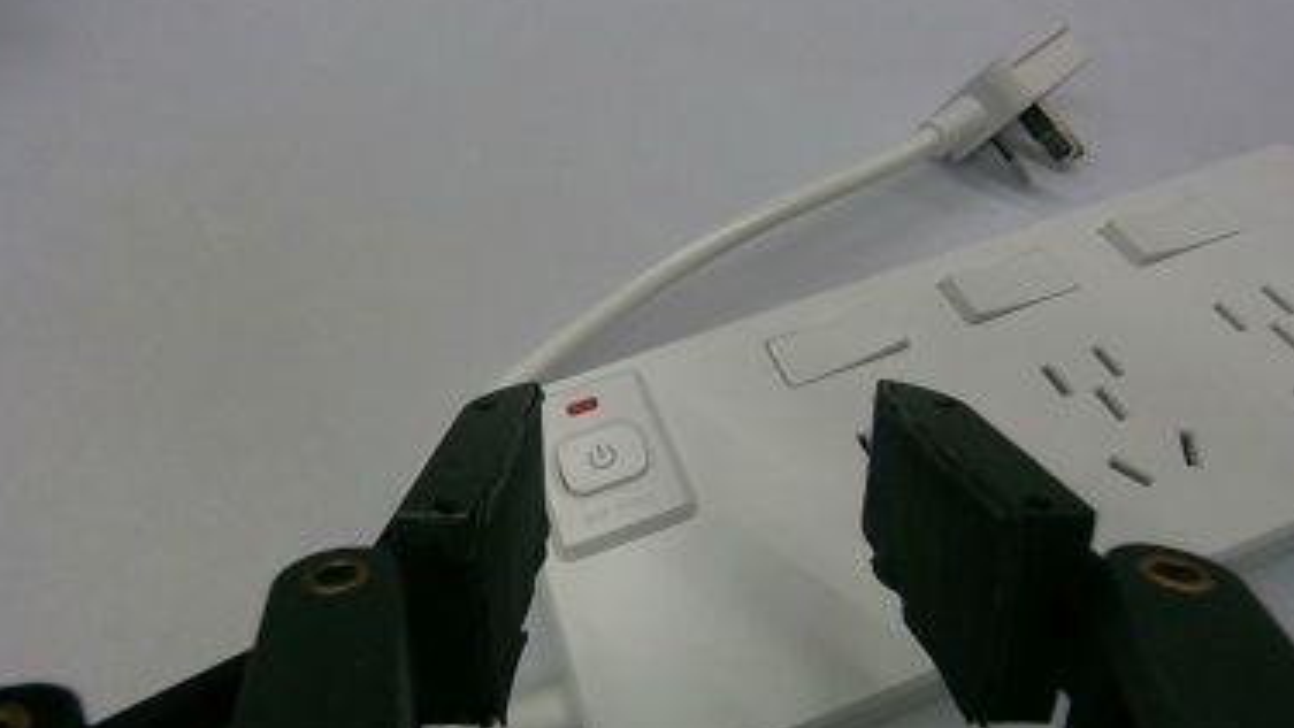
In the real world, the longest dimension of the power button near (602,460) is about 1.8 centimetres.
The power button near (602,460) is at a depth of 15.3 centimetres.
